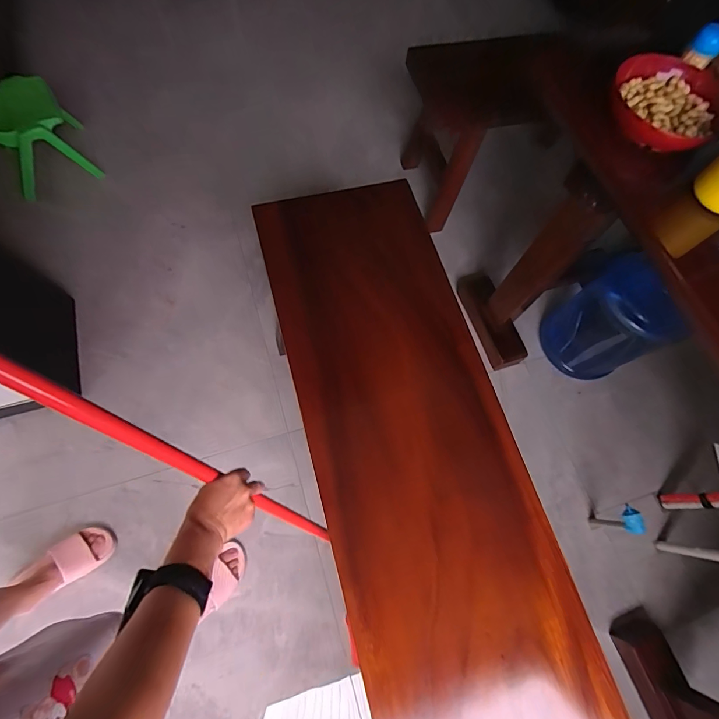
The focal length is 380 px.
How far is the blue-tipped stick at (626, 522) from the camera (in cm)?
99.8
